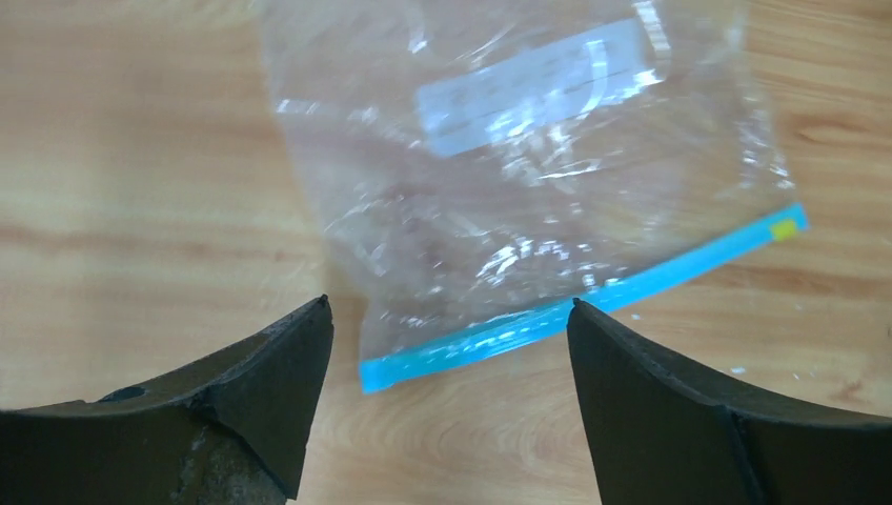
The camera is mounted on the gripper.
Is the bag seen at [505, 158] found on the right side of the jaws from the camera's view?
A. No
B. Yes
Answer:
B.
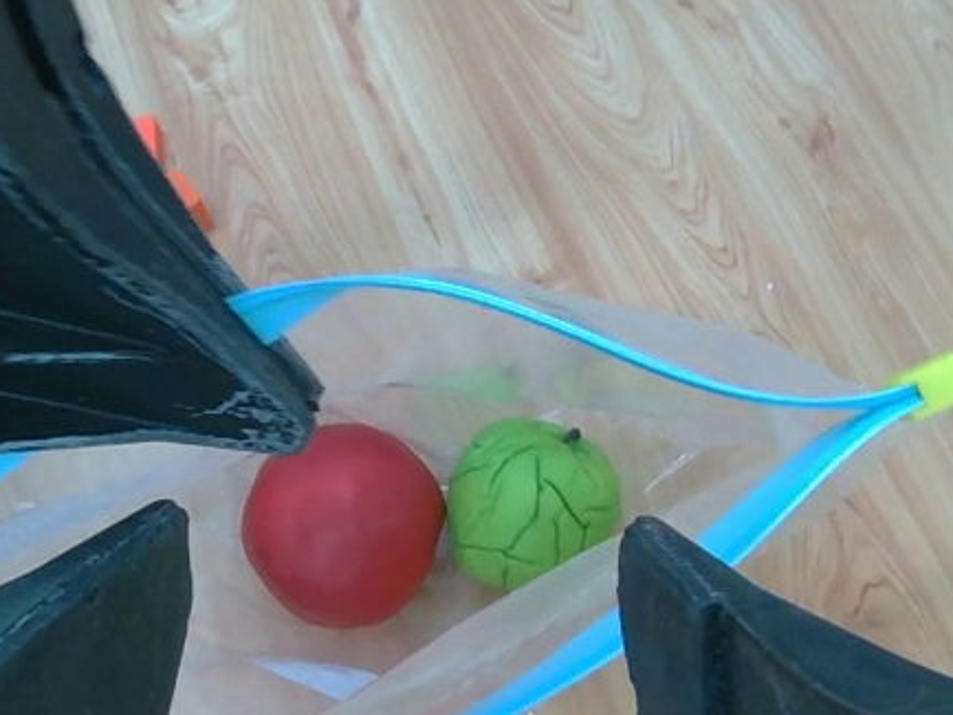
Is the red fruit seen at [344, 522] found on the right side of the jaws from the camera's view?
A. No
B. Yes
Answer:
A.
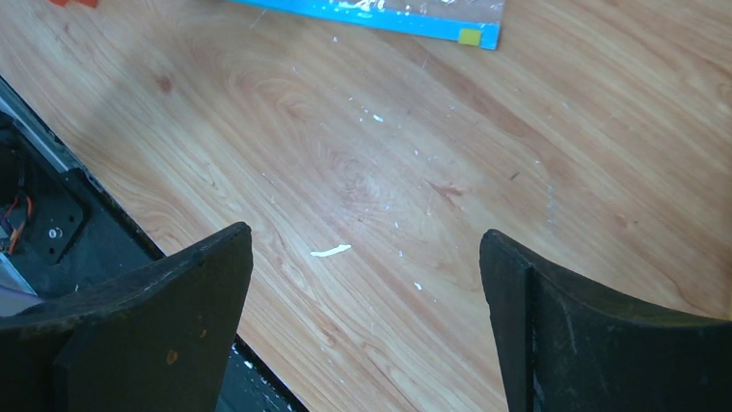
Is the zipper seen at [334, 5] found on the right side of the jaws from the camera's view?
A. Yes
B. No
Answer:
B.
